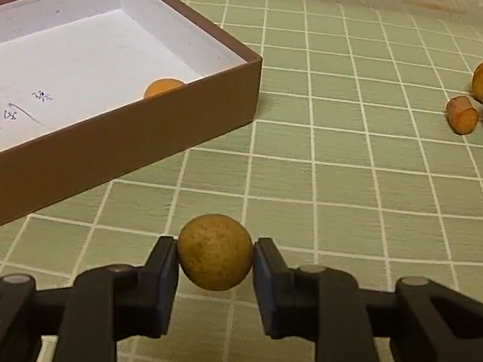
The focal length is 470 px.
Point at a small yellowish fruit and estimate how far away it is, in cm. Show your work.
Position in the image: (215, 252)
Edges: (215, 213), (215, 291)
Size in the image = 291 - 213 = 78 px
Actual size ≈ 2.5 cm
Distance from the camera = focal length * actual size / size in the image = 470 * 2.5 / 78 = 15.1 cm
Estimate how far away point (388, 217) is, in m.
0.25
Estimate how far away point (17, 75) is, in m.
0.34
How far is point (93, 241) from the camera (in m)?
0.23
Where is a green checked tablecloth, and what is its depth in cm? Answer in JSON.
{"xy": [357, 100], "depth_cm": 33.8}
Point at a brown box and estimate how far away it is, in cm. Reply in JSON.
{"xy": [26, 176], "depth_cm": 22.6}
